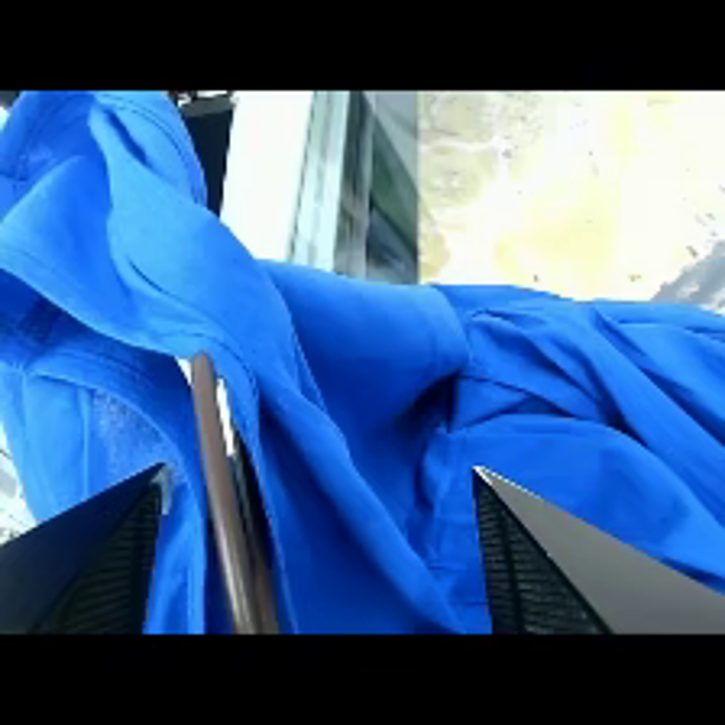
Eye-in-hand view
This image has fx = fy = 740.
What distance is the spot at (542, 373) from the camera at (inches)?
Looks like 14.8 inches.
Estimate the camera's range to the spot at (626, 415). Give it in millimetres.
About 352 millimetres from the camera.
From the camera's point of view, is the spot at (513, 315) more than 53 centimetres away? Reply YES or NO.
NO
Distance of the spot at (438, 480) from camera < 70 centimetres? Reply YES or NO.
YES
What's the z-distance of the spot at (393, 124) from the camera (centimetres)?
Estimated at 72.9 centimetres.
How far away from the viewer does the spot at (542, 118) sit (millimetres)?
Somewhere near 648 millimetres.
